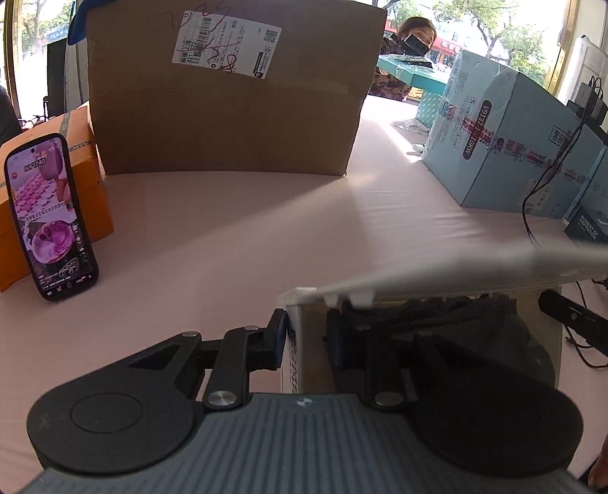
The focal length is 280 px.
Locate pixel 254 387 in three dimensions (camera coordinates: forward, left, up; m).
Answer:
(0.219, 0.043, -0.119)

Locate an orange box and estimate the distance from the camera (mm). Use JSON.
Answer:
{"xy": [82, 152], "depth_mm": 246}

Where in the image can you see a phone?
(51,216)

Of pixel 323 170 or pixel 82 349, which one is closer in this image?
pixel 82 349

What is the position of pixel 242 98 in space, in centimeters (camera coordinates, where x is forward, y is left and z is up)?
(35.3, 8.8, 20.9)

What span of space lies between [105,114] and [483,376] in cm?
49.6

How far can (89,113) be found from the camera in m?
0.32

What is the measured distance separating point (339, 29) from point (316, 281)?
13.05 inches

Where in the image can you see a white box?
[295, 357]

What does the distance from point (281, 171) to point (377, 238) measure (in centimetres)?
19.5

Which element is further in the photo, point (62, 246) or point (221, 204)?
point (221, 204)

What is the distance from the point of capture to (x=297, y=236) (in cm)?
36.0

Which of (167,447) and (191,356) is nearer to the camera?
(167,447)

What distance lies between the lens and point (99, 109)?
0.31m

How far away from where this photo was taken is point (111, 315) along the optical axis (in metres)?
0.24

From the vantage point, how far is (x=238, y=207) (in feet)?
1.26

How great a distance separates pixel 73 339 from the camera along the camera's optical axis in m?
0.21

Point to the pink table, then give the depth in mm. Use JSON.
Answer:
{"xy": [228, 235], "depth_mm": 344}

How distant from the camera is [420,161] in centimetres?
60.6

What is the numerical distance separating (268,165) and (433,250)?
289 millimetres

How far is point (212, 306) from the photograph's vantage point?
0.27m
